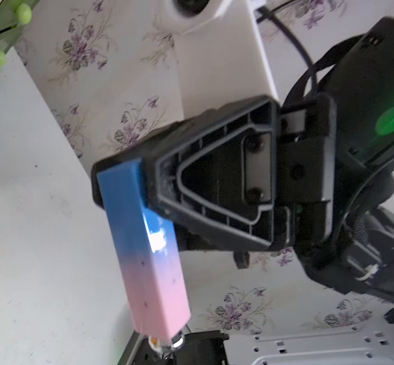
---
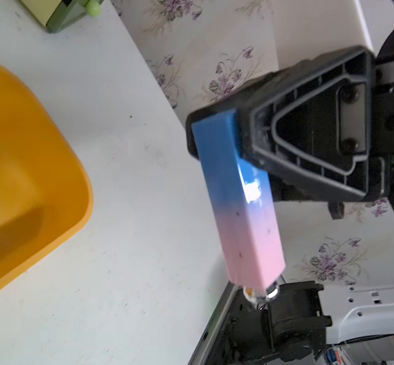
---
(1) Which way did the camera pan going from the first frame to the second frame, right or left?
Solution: left
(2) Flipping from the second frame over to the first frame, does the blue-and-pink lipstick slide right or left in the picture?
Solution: left
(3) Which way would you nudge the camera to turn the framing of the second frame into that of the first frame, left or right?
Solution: right
